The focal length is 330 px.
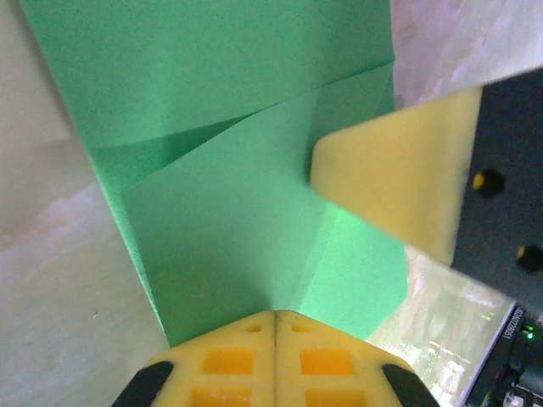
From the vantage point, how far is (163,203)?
6.6 centimetres

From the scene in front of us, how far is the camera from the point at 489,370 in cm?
29.3

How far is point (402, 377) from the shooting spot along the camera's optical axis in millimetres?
58

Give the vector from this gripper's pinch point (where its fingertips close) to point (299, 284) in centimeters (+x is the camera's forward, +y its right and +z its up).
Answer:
(0.4, 0.7, 0.6)

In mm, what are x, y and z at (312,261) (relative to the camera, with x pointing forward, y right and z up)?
(100, 12, -18)

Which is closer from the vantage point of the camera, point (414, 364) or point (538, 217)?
point (538, 217)

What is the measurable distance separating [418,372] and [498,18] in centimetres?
19.0

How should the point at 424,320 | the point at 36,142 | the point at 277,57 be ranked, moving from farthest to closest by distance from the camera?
the point at 424,320 → the point at 277,57 → the point at 36,142

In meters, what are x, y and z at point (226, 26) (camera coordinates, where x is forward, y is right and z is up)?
(0.068, -0.009, 0.036)

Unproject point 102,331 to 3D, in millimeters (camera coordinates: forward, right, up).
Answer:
(63, -33, -25)

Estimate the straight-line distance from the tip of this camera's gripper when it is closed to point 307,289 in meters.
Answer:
0.012

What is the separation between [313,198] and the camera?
95mm

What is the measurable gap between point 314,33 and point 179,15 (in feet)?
0.119

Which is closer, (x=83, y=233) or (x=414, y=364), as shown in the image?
(x=83, y=233)

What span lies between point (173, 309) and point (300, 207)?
0.042 meters

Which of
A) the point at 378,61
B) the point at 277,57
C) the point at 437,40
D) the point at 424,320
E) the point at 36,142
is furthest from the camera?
the point at 424,320

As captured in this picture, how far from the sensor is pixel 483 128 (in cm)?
6.2

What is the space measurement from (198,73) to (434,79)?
107mm

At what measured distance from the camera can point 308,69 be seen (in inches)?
3.30

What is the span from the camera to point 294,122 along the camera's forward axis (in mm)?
84

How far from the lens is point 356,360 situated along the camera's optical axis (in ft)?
0.209

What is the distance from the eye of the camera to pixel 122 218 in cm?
6.2

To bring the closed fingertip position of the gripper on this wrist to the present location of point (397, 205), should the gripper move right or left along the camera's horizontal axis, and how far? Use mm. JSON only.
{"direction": "right", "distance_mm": 26}

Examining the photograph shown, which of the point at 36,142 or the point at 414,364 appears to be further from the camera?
the point at 414,364

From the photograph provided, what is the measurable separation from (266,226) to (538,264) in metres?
0.058

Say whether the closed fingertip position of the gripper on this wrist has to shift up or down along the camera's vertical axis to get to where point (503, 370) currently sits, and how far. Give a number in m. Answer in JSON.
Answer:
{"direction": "down", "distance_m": 0.125}
